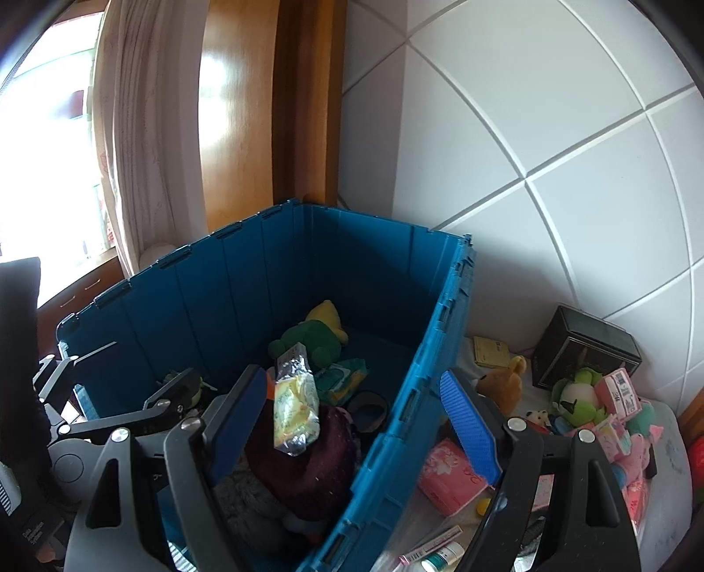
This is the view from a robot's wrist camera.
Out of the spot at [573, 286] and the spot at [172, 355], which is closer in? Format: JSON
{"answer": "spot at [172, 355]"}

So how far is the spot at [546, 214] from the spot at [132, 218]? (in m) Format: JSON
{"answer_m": 1.46}

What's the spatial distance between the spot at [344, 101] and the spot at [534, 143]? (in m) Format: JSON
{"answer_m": 0.44}

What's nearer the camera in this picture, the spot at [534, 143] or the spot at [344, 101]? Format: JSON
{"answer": "spot at [534, 143]"}

